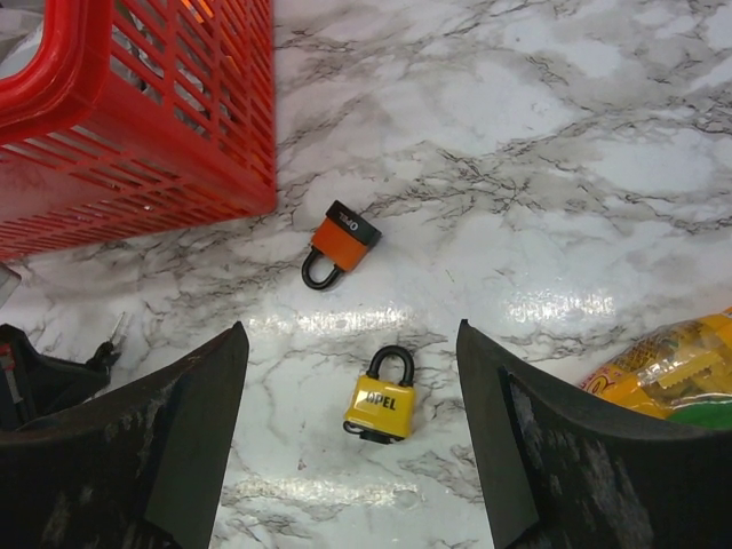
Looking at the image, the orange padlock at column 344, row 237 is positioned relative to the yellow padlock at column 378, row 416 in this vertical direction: up.
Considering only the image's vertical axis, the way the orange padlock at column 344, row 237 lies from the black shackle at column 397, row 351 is up.
